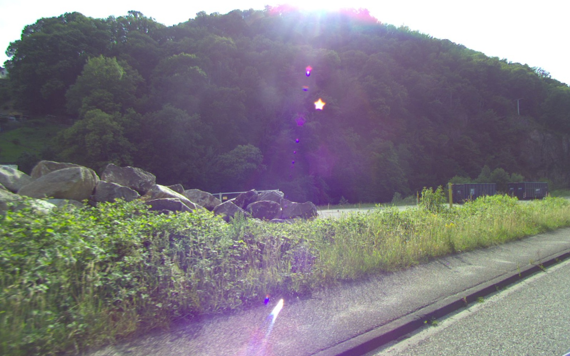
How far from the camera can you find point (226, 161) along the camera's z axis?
75.1 m

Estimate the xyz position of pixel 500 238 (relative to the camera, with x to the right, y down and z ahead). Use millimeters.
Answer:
(5323, 1449, 8731)

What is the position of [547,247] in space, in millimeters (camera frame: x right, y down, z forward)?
(5820, 1494, 7823)

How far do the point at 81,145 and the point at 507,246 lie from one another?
228ft

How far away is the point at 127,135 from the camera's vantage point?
7169cm

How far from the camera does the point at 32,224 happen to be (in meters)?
4.79

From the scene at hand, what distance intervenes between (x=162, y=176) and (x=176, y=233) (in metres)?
68.0

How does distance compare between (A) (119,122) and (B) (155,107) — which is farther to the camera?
(B) (155,107)

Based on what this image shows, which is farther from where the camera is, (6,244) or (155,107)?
(155,107)

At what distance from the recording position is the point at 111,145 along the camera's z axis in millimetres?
71113

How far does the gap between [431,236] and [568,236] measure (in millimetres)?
5127

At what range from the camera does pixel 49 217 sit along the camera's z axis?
14.5 ft

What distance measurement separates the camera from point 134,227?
17.0 feet

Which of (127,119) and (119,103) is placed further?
(119,103)

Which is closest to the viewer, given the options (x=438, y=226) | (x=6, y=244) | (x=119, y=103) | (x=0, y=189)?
(x=6, y=244)

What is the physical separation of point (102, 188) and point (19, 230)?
10.5ft

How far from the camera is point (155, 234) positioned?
4828 mm

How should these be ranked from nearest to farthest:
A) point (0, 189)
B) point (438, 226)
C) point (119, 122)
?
point (0, 189) < point (438, 226) < point (119, 122)

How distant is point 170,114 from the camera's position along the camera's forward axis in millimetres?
69493

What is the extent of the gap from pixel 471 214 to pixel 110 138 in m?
60.4

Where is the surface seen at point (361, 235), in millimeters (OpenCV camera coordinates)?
(1483, 1073, 6859)

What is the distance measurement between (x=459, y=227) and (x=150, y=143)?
2781 inches

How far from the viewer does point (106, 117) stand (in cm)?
6445
